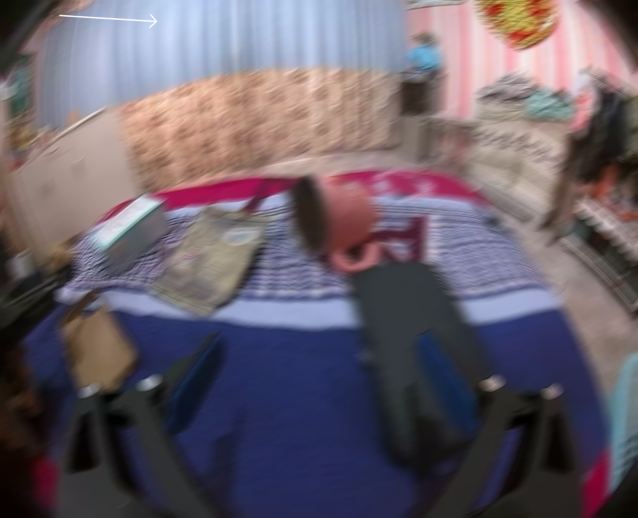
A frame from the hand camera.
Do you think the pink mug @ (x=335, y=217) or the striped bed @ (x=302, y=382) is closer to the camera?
striped bed
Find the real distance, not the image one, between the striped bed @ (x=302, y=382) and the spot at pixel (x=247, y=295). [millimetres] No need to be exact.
96
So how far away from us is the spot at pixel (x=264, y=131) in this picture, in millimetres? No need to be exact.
2043
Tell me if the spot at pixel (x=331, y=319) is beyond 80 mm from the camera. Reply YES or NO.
YES
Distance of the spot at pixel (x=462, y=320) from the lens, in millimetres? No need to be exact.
154
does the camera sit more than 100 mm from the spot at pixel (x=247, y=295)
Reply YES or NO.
YES
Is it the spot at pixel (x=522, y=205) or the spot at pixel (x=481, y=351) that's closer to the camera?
spot at pixel (x=481, y=351)
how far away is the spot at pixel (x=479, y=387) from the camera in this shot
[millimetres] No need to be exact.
63
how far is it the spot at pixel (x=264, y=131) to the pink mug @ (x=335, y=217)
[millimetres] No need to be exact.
2257
